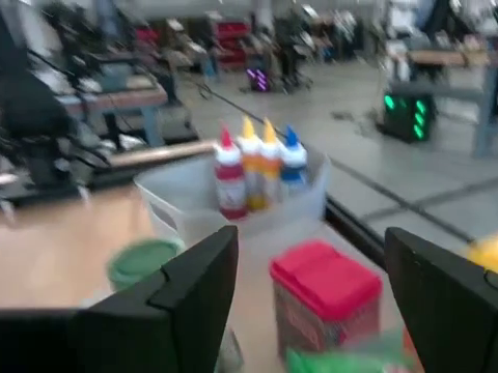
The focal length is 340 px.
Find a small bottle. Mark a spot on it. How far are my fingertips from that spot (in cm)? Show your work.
Where the fingertips would meet: at (315, 241), depth ≈ 10.9 cm
Small bottle: at (229, 174), depth ≈ 40.7 cm
Ahead = object depth − fingertip depth = 40.7 − 10.9 = 29.8 cm
Right of the fingertips ≈ -7.4 cm
Down from the fingertips ≈ -3.0 cm
Total distance = √(ahead² + right² + down²) = √(29.8² + (-7.4)² + (-3.0)²) = 30.9 cm
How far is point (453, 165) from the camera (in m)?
2.882
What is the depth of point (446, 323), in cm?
7.3
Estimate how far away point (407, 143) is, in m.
3.483
